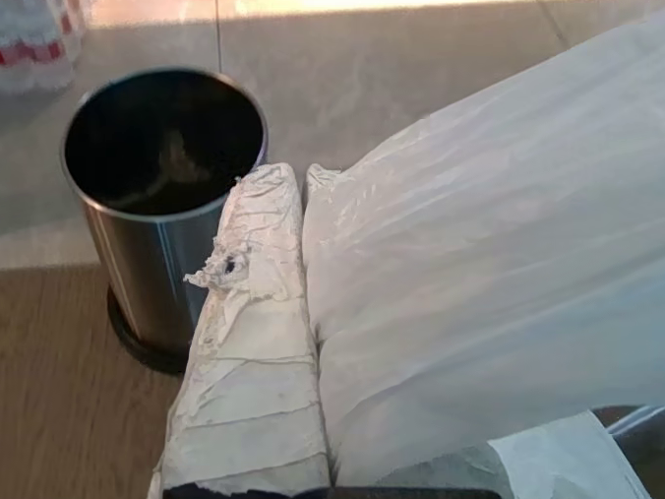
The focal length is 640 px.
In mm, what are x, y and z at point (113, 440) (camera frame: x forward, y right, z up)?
(730, -258, -225)

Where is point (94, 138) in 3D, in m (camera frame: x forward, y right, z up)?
(0.635, -0.248, 0.116)

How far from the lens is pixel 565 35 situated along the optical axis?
1221mm

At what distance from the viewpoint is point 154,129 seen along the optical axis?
69.8cm

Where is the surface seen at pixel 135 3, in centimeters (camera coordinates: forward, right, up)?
(120.8, -39.2, 48.9)

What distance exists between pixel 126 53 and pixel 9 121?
0.816ft

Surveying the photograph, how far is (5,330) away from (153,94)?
38.5 centimetres

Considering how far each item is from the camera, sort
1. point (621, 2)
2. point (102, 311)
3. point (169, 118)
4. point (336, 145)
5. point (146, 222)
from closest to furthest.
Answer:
point (146, 222) < point (169, 118) < point (102, 311) < point (336, 145) < point (621, 2)

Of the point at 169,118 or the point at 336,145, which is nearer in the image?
the point at 169,118

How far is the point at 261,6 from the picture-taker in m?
1.219

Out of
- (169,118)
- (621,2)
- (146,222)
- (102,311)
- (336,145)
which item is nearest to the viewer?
(146,222)

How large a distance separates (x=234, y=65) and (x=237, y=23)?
0.124 m

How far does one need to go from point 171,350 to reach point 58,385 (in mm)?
152

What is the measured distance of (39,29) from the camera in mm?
951

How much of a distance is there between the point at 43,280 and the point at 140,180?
0.783ft

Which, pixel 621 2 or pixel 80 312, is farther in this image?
pixel 621 2

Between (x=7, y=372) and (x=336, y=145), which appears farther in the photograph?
(x=336, y=145)

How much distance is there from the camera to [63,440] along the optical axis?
0.724 meters

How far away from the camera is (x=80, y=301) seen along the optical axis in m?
0.827

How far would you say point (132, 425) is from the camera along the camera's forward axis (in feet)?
2.435

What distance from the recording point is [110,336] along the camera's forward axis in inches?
31.65

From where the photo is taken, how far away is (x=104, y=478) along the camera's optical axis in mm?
706

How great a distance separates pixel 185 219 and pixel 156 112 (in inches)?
7.72
